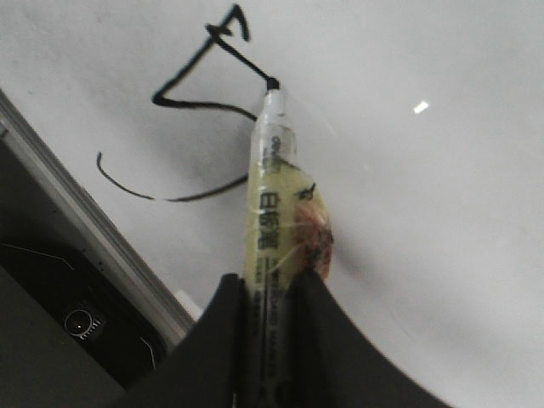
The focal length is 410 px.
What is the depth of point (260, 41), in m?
0.15
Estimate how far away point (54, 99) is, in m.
0.20
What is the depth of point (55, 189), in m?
0.22
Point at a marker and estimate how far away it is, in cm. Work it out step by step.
Location: (287, 225)
Edge pixels: (246, 242), (330, 246)
Size in pixels = √((330 − 246)² + (246 − 242)²) = 84 px
Real size ≈ 2.6 cm
Distance = focal length × real size ÷ size in pixels = 410 × 2.6 ÷ 84 = 12.7 cm
